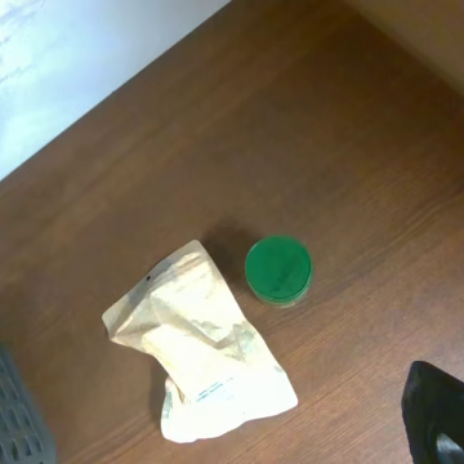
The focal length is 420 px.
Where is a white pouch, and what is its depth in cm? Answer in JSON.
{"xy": [175, 317], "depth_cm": 47.1}
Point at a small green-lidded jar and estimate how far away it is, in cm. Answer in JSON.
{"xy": [279, 263], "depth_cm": 41.6}
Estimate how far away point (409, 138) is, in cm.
50.5
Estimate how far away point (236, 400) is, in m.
0.437
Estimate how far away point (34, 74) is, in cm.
51.9
